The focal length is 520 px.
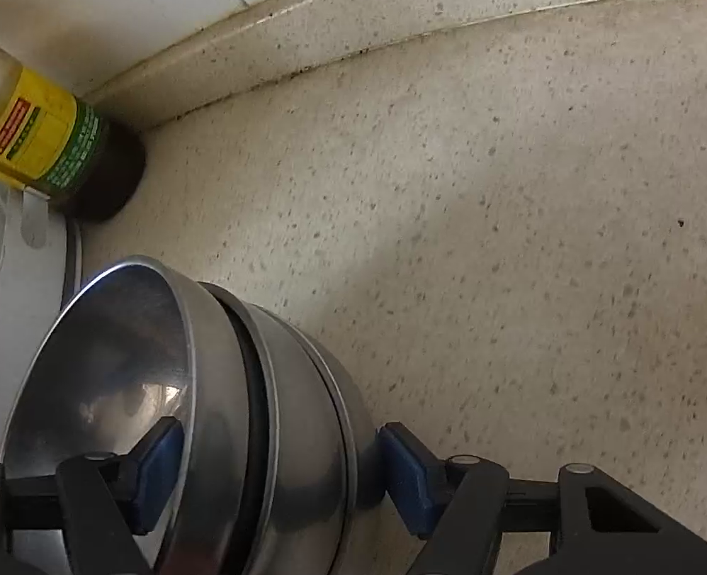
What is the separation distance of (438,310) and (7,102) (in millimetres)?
240

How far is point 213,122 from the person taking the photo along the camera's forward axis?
11.35 inches

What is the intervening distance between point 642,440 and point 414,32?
0.197 metres

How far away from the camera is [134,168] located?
0.989 ft

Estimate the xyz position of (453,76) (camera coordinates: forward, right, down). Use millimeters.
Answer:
(215, 46, -91)

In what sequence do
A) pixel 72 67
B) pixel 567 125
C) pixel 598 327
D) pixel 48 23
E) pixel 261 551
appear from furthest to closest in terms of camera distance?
1. pixel 72 67
2. pixel 48 23
3. pixel 567 125
4. pixel 598 327
5. pixel 261 551

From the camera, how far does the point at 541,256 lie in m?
0.173

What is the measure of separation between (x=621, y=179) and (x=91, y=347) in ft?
0.623

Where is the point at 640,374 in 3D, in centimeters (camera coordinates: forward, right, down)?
(14.4, 8.9, 2.5)

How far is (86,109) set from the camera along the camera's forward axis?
0.271m

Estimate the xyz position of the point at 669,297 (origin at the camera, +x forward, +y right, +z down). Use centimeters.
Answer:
(14.7, 10.1, 0.2)

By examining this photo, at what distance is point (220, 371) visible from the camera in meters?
0.102

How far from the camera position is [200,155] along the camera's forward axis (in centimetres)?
28.2

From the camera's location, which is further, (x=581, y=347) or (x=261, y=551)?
(x=581, y=347)

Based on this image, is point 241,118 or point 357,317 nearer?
point 357,317

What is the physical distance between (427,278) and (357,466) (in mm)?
94

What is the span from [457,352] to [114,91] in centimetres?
25.8

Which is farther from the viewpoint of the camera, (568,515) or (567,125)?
(567,125)

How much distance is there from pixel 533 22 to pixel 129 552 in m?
0.238

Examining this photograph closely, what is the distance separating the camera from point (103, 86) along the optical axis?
29.8cm

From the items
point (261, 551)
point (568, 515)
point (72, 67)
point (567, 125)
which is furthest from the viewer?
point (72, 67)

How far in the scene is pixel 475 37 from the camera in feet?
0.710

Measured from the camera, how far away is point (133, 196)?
0.304 m
